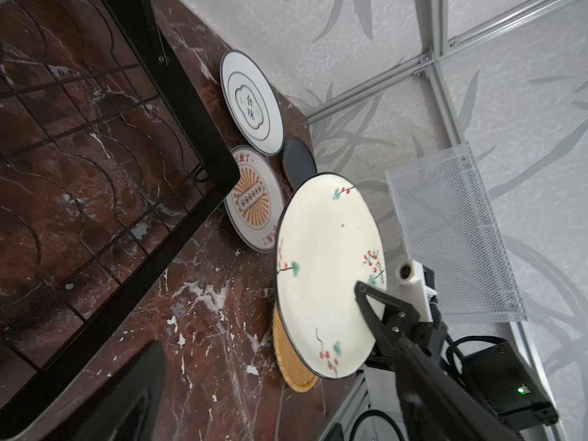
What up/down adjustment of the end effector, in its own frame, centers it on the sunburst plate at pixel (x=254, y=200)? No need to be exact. It's 0.12 m down.
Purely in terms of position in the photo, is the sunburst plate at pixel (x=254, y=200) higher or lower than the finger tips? The sunburst plate at pixel (x=254, y=200) is higher in the photo.
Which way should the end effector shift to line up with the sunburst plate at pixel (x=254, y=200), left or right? Left, I think.
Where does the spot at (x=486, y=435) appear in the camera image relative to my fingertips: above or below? In the camera image, the spot at (x=486, y=435) is below the fingertips.
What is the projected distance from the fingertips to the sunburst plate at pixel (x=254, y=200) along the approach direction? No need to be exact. Close to 0.36 m.
